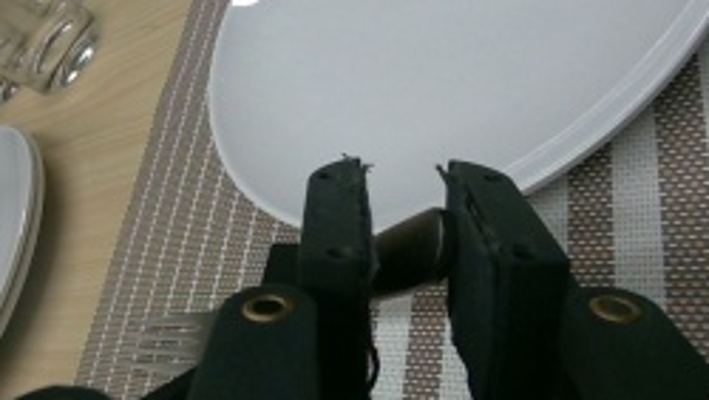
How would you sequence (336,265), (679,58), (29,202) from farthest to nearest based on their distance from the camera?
(29,202) > (679,58) > (336,265)

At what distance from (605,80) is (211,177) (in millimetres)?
167

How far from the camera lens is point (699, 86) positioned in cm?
15.8

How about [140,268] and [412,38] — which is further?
[140,268]

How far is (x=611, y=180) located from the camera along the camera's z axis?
16.2cm

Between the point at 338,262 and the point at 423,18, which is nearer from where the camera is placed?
the point at 338,262

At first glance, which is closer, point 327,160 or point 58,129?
point 327,160

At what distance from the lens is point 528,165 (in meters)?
0.153

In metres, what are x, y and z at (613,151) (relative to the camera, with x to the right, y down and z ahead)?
(0.070, -0.013, 0.165)

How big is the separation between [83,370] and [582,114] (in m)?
0.225

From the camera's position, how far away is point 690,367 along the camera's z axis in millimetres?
62

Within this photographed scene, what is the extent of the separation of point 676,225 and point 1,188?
0.361 m

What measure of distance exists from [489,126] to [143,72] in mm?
231

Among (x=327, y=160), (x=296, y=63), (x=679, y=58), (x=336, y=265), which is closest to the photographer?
(x=336, y=265)

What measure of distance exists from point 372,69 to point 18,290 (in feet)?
0.662

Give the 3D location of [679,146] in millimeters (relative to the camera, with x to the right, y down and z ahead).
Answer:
(82, -14, 155)

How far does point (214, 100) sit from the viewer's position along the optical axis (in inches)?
9.88

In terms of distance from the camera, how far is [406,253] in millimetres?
88

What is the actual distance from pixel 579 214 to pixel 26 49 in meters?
0.342

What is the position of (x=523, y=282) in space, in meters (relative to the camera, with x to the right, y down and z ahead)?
(0.019, 0.009, 0.072)

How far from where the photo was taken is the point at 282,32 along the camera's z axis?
0.262 metres

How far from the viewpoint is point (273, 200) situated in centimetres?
20.9

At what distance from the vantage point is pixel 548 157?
0.152 meters
